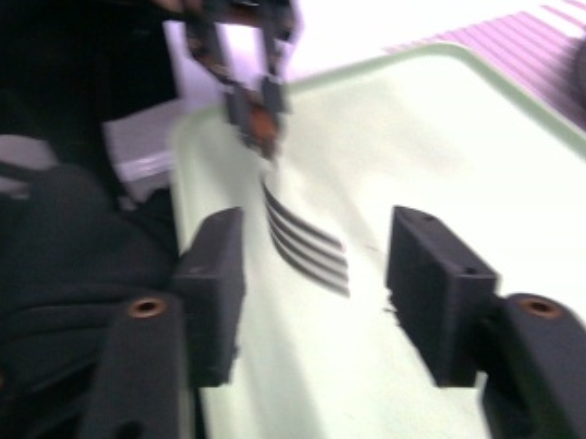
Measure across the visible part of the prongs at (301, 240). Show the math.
True size ≈ 3.0 cm
Edge pixels: (286, 260), (314, 225)
Size in pixels = √((314 − 286)² + (260 − 225)²) = 45 px
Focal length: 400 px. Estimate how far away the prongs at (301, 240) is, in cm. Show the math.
Depth = focal length × true size ÷ size in pixels = 400 × 3.0 ÷ 45 = 26.7 cm
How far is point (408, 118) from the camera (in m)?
0.31
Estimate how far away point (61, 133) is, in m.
0.46
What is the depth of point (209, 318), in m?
0.07
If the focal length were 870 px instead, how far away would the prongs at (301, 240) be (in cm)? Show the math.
Depth = focal length × true size ÷ size in pixels = 870 × 3.0 ÷ 45 = 58.0 cm
